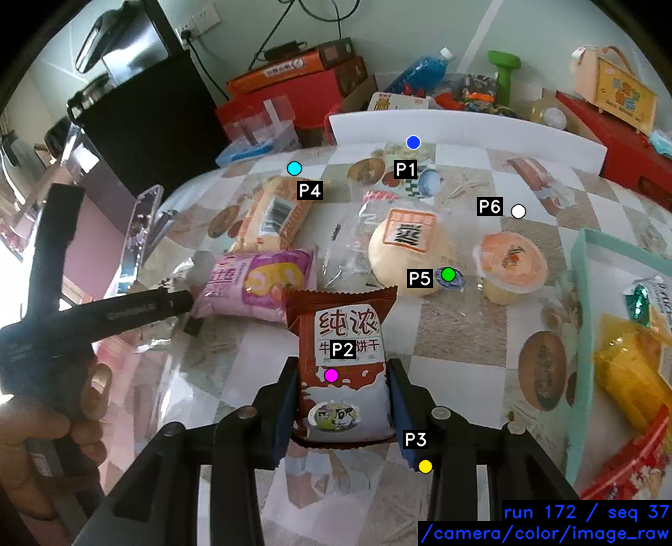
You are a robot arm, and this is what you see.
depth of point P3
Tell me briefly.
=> Roughly 6.2 centimeters.
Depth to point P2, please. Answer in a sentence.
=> Its depth is about 10.2 centimeters.
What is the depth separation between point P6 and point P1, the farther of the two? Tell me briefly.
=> Estimated 10.4 centimeters.
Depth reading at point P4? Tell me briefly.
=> Approximately 28.8 centimeters.
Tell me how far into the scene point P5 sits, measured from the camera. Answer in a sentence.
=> It's 13.8 centimeters away.
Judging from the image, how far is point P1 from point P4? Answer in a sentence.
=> They're about 15.8 centimeters apart.
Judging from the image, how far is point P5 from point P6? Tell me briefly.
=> 12.1 centimeters
